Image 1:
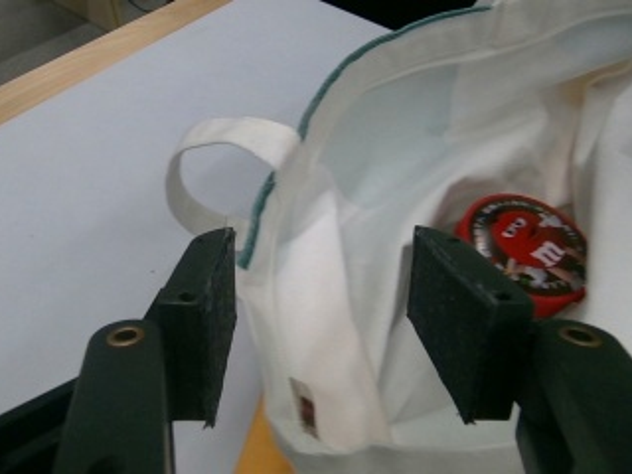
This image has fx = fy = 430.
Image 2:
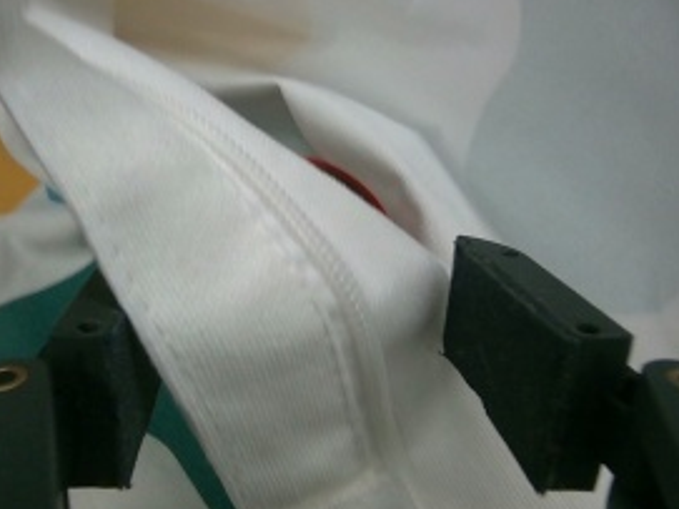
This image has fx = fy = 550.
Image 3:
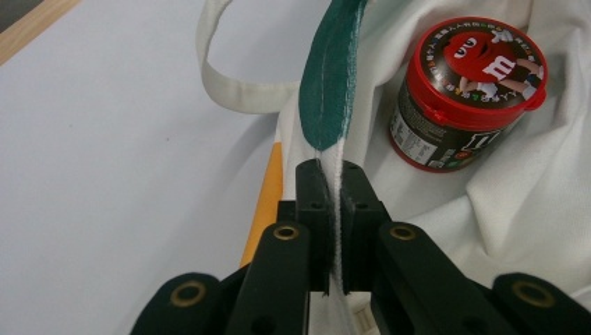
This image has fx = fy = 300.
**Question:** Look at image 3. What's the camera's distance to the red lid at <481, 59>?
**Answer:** Roughly 15.0 cm from the viewpoint.

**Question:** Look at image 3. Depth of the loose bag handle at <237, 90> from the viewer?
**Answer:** About 20.8 cm.

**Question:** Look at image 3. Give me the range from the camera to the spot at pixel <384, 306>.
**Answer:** Roughly 7.1 cm from the viewpoint.

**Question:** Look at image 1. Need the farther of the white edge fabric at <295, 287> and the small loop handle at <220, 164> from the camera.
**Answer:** The small loop handle is deeper.

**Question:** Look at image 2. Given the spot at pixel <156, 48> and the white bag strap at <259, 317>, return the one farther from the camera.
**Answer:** The spot at pixel <156, 48> is further.

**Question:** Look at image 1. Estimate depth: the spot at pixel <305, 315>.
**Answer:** The depth is 19.6 cm.

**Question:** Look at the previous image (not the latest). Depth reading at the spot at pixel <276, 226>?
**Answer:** It's about 8.6 cm away.

